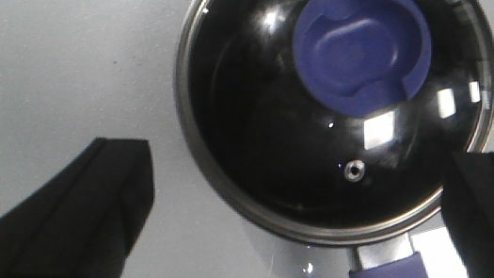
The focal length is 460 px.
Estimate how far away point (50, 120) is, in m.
0.306
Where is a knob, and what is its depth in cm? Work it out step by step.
Position in the image: (362, 48)
Endpoints: (297, 71), (427, 25)
Size in the image = √((427 − 297)² + (71 − 25)²) = 138 px
True size ≈ 6.0 cm
Distance from the camera = focal length × true size ÷ size in the image = 460 × 6.0 ÷ 138 = 20.0 cm
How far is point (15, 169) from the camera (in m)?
0.296
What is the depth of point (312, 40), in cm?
19.3
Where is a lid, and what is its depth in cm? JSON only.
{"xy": [334, 81], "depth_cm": 19.2}
